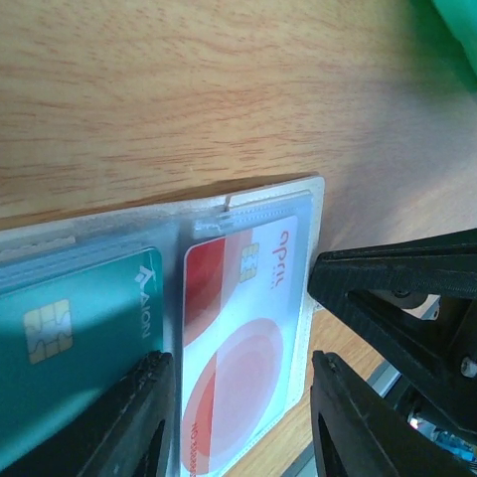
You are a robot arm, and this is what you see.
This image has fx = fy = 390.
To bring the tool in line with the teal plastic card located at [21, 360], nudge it left.
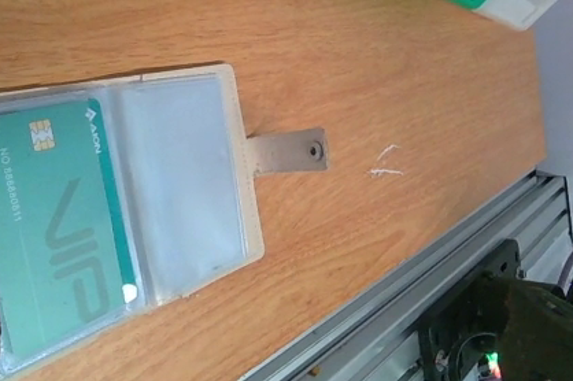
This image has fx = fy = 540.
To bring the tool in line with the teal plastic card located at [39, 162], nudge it left.
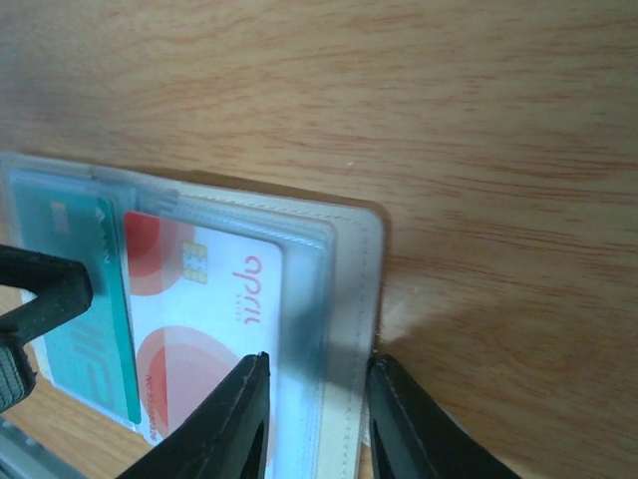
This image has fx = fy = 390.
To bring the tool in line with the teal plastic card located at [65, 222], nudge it left.
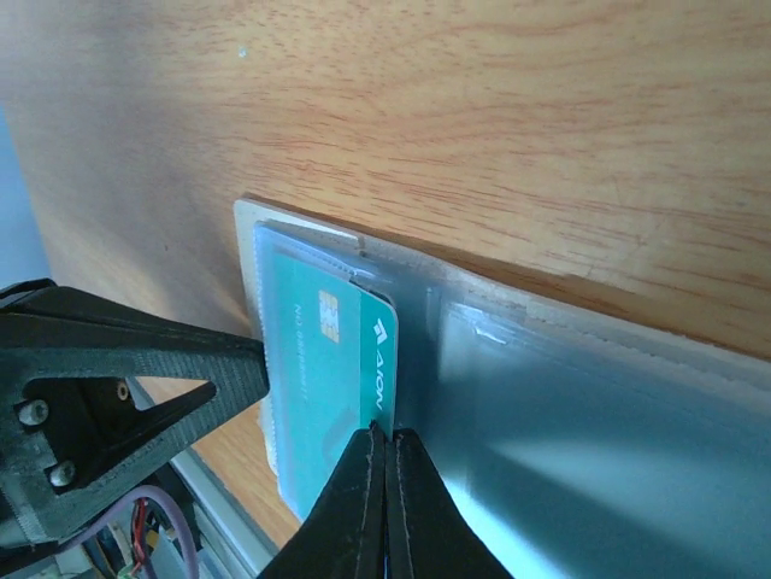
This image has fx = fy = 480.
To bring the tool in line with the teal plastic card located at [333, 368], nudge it left.
